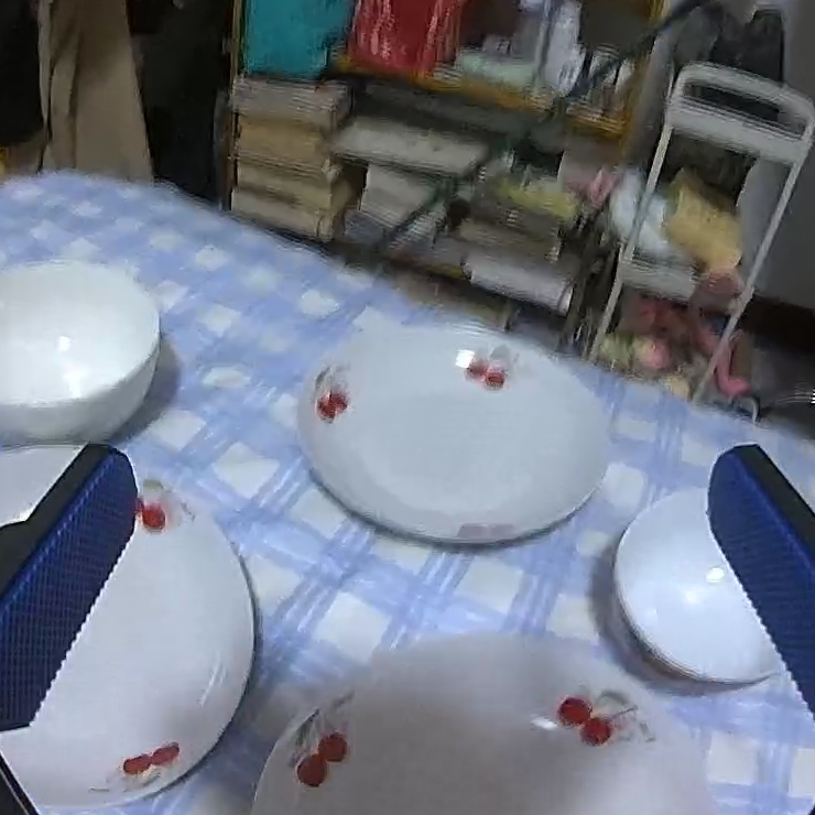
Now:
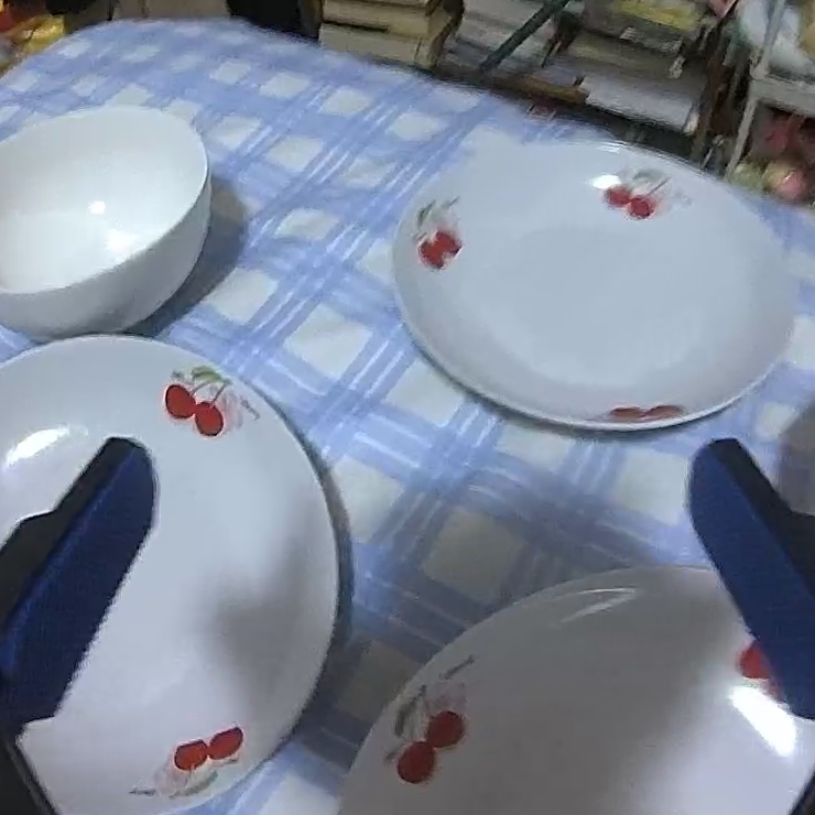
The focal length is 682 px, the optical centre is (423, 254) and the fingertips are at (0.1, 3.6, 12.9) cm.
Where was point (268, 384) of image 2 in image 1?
[196, 498]
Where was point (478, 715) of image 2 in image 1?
[357, 740]
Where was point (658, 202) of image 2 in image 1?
[508, 375]
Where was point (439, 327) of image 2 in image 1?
[330, 463]
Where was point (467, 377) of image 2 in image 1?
[351, 500]
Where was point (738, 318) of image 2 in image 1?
[563, 464]
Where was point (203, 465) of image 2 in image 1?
[148, 550]
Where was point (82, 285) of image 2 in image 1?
[54, 405]
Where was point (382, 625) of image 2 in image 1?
[285, 672]
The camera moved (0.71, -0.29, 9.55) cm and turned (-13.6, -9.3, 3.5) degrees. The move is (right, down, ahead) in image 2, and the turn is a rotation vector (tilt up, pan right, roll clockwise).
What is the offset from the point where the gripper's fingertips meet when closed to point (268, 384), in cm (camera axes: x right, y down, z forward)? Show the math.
Same point in image 1: (196, 498)
Lens distortion: too large to triangulate
Depth ≈ 27.4 cm
Right of the camera ≈ -6.4 cm
Down from the camera ≈ 5.4 cm
From the fingertips = (right, down, depth) - fingertips = (-6.4, 5.4, 27.4) - (0.1, 3.6, 12.9) = (-6.5, 1.8, 14.5) cm
Between the fingers? no
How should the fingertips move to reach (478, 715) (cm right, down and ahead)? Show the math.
Same point in image 1: (357, 740)
Lens distortion: too large to triangulate
Depth ≈ 18.5 cm
Right of the camera ≈ 1.8 cm
Down from the camera ≈ 15.0 cm
From the fingertips = (right, down, depth) - fingertips = (1.8, 15.0, 18.5) - (0.1, 3.6, 12.9) = (1.7, 11.4, 5.6) cm
Between the fingers? no
